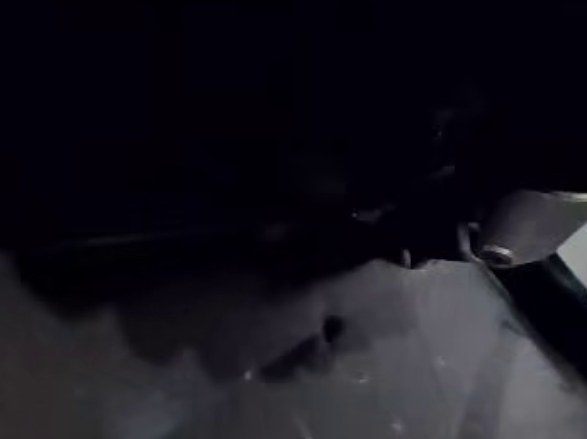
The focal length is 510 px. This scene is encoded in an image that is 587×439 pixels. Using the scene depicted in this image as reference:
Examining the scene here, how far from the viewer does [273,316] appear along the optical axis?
0.11 meters

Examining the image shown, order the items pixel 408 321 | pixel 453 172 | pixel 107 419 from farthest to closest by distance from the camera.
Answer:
pixel 408 321 → pixel 453 172 → pixel 107 419

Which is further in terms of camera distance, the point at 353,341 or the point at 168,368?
the point at 353,341

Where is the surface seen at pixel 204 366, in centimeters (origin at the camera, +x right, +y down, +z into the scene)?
(-1.7, 2.9, 9.7)

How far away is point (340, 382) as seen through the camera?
11.2 centimetres

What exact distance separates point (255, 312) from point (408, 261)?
4.6 cm

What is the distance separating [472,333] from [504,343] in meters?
0.02

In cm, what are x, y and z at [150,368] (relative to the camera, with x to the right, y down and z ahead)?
(-2.6, 2.7, 9.3)

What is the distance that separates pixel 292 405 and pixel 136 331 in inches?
1.36

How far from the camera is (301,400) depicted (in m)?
0.10

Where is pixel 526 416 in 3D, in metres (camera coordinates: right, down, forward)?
(0.065, 0.056, 0.141)

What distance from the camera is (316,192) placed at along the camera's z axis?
0.355 ft

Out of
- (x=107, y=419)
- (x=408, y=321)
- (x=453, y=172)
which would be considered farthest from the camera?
(x=408, y=321)

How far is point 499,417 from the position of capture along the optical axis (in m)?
0.13

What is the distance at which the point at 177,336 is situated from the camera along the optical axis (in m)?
0.10

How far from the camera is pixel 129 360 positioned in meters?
0.09

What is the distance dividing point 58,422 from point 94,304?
0.068 feet

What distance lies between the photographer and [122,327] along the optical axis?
94 mm

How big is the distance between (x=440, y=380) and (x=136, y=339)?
0.08 meters

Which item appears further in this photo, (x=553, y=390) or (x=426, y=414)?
(x=553, y=390)

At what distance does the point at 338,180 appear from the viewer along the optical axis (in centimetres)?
10.6
